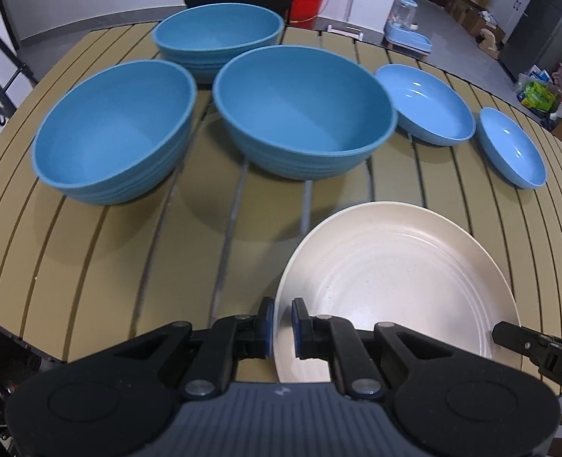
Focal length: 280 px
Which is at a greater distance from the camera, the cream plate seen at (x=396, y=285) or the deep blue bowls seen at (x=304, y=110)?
The deep blue bowls is deeper.

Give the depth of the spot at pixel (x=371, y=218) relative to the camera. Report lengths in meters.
I'd estimate 0.195 m.

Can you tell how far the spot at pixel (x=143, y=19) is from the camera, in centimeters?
Maybe 135.5 cm.

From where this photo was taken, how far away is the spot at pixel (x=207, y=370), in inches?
Roughly 2.5 in from the viewpoint.

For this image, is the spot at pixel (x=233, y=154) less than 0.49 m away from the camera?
yes

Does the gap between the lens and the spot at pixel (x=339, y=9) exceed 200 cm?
no

